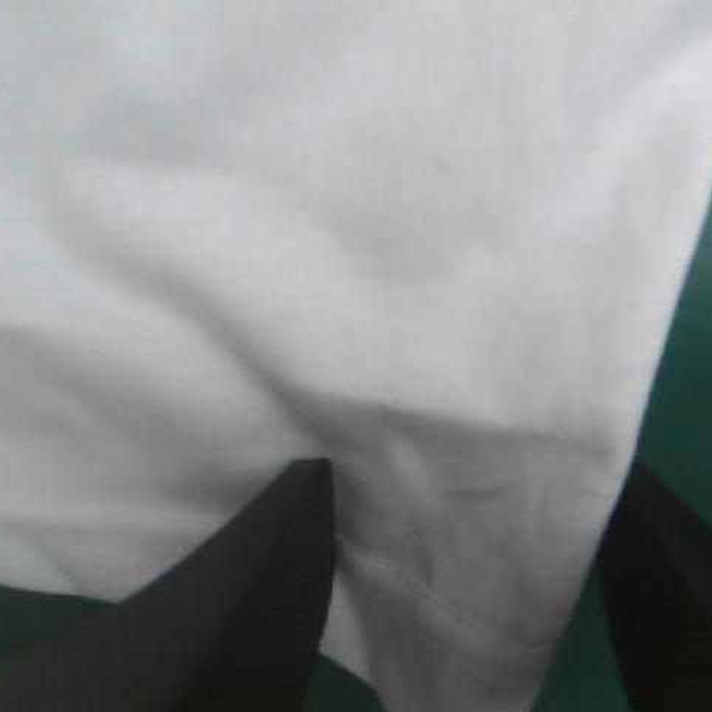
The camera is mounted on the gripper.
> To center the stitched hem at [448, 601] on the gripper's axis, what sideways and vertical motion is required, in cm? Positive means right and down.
-0.3, 1.4
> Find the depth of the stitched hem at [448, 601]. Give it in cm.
12.3
